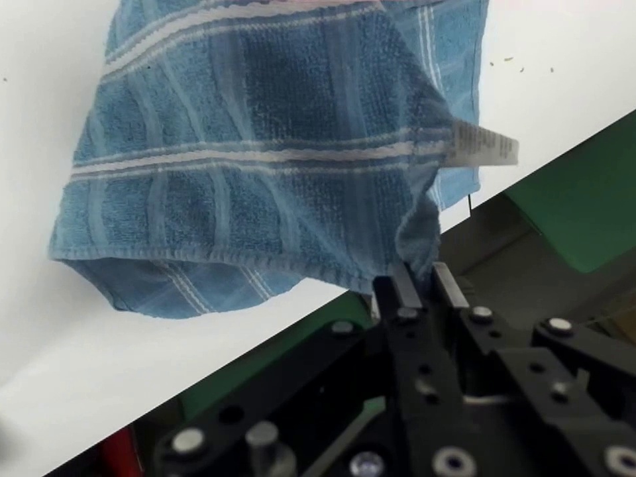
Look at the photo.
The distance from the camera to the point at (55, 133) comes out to 302 millimetres.
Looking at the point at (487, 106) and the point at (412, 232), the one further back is the point at (487, 106).
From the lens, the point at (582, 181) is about 954 millimetres away.
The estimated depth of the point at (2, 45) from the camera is 258 millimetres.
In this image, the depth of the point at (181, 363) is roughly 552 millimetres.
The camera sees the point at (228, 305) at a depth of 472 millimetres.
